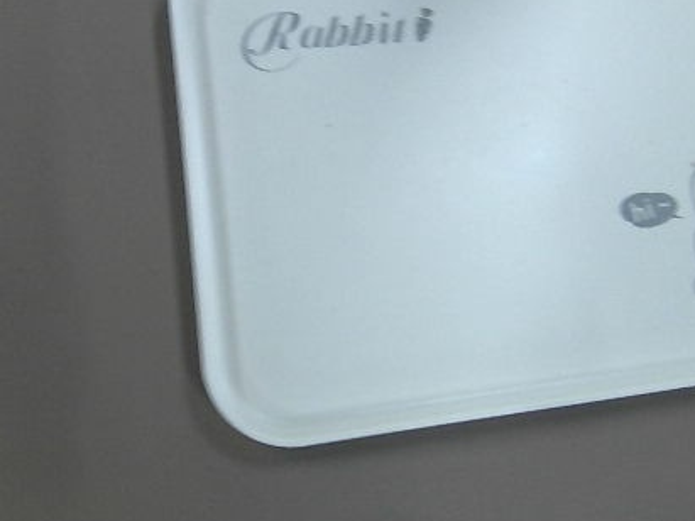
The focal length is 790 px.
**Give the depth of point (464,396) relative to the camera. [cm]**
31.3 cm

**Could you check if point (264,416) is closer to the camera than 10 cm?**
No

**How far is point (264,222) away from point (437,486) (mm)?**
126 mm

